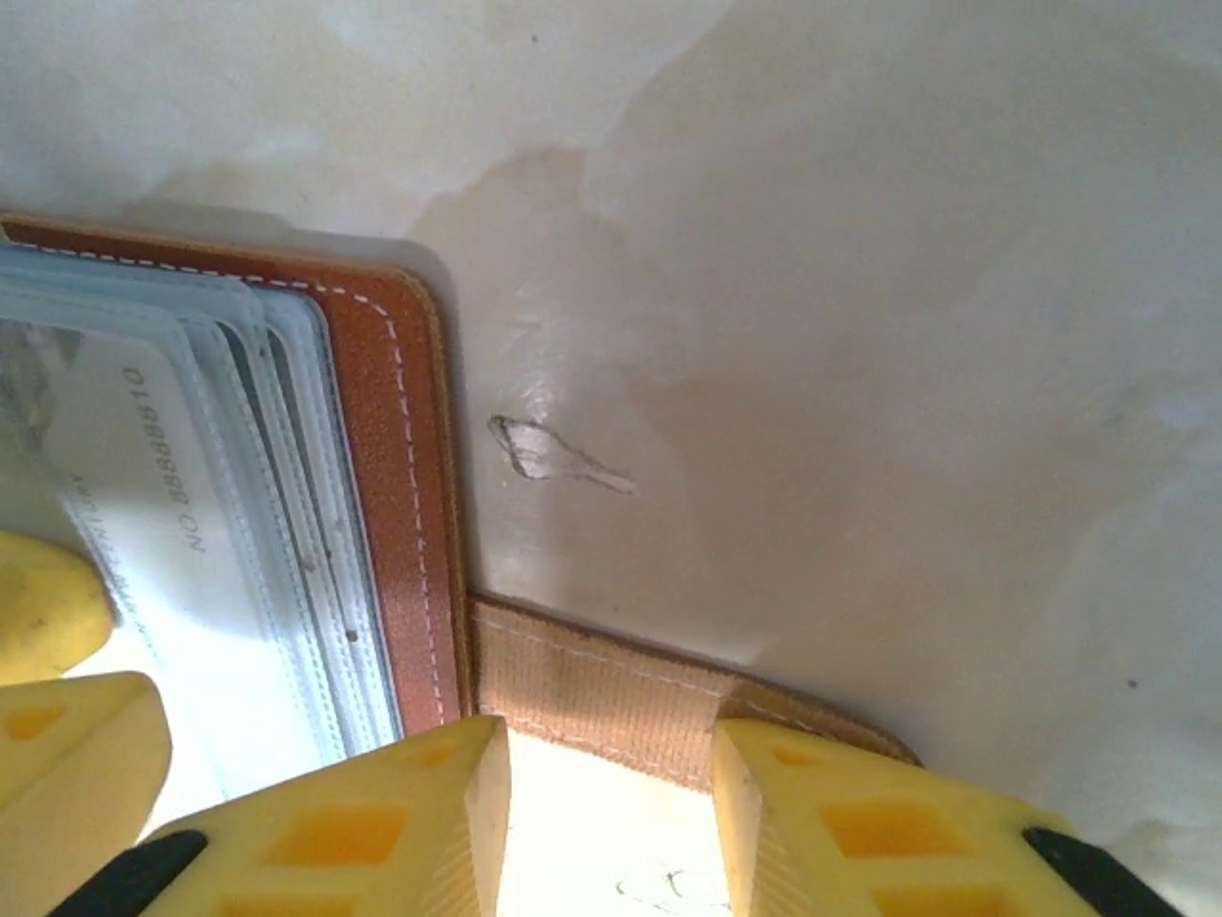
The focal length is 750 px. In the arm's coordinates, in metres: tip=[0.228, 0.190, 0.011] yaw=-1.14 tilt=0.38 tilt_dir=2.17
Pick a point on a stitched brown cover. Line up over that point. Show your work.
Stitched brown cover: pixel (379, 310)
Going straight down, the gripper lands at: (627, 727)
Offset right in the image ≈ -0.025 m
Offset up in the image ≈ 0.053 m
Image right, in the arm's axes = (cos(yaw), sin(yaw)) = (cos(-1.14), sin(-1.14)) = (0.418, -0.909)
Image up, in the arm's axes = (-sin(yaw), cos(yaw)) = (0.909, 0.418)
Move = offset right · image right + offset up · image up = -0.025 · (0.418, -0.909) + 0.053 · (0.909, 0.418) = (0.038, 0.045) m
Target = tip + move = (0.228, 0.190) + (0.038, 0.045) = (0.266, 0.235) m
Length of the move = √(0.038² + 0.045²) = 0.059 m
Lined up before moving (within 0.02 m)? 0.059 ≥ 0.02, so no
